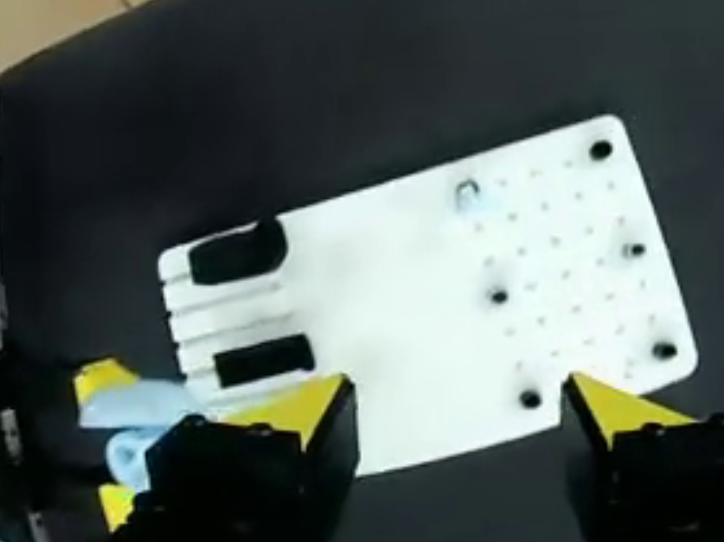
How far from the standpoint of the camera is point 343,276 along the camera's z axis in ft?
1.03

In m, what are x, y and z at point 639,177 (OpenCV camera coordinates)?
(0.156, -0.051, 0.280)

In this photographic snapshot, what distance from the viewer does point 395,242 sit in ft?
1.01

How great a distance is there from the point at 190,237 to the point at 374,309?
13.1cm

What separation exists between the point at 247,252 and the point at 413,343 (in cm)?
10.3

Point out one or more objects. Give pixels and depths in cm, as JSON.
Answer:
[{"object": "board", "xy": [460, 320], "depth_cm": 29.8}, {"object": "case", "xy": [149, 411], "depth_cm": 16.9}]

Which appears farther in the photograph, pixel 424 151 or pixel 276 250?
pixel 424 151

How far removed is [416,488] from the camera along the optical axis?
306mm

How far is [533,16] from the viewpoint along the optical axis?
30.4 centimetres

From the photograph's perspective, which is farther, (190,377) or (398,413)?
(190,377)

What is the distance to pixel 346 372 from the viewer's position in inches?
12.23

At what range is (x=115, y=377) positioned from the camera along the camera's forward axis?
19.4 cm

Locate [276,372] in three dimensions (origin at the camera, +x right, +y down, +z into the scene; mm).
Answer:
(-48, 56, 300)

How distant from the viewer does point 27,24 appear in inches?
54.45

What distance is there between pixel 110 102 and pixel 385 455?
1.009 ft

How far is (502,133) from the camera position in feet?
1.00

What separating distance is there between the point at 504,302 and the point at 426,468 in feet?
0.35

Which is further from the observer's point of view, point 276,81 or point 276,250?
point 276,81
